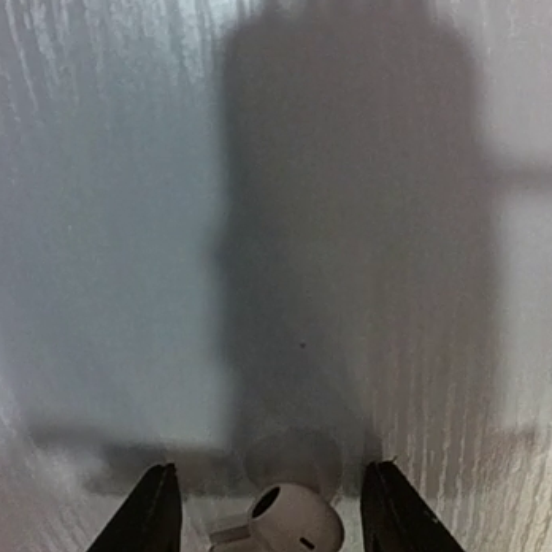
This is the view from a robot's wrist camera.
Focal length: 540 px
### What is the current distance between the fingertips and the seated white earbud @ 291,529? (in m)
About 0.011 metres

